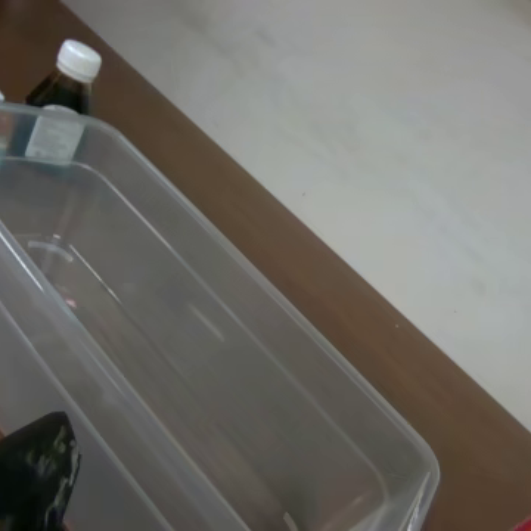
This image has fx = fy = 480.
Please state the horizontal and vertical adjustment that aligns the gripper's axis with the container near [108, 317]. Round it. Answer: Go 0.14 meters left and 0.10 meters down.
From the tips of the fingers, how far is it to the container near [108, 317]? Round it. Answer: Around 0.28 meters, I'd say.
